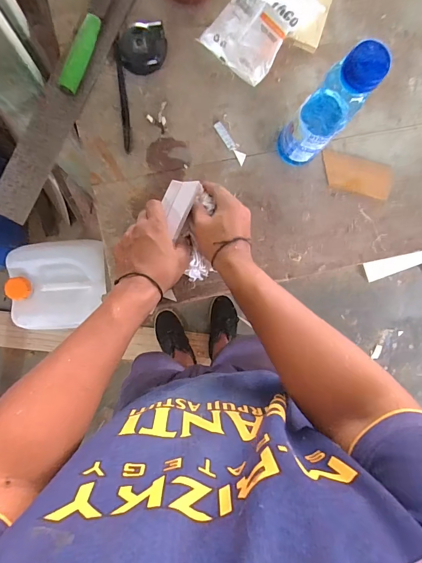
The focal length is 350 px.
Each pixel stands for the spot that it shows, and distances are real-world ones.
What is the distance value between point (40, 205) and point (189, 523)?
1293 millimetres

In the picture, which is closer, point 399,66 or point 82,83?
point 82,83

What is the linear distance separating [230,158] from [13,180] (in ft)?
1.04

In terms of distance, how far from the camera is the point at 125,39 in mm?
471

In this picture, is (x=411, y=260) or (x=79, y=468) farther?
(x=411, y=260)

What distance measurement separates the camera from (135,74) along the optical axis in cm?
50.6

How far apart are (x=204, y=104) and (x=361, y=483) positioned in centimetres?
50.8

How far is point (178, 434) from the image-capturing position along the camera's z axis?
11.97 inches

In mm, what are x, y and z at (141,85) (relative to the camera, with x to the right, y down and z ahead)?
(-102, -287, 508)

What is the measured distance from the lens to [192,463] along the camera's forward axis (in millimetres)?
258

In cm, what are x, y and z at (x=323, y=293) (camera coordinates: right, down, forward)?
(45.8, 4.9, 141.5)

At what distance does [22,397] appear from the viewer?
0.28 meters

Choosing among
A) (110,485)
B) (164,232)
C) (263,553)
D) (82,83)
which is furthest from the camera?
(82,83)

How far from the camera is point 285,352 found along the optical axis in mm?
349

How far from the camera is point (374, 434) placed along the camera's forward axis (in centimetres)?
26.2

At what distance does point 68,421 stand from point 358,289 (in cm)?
130.6

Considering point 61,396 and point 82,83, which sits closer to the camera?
point 61,396

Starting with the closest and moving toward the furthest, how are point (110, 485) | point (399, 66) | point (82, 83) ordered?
point (110, 485) → point (82, 83) → point (399, 66)

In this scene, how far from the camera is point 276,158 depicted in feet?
1.75

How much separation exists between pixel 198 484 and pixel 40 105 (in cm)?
52.5

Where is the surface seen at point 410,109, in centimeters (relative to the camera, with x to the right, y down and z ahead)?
(31.7, -27.4, 55.2)

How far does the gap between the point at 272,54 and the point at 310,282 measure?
1.00 metres

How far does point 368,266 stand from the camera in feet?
4.45
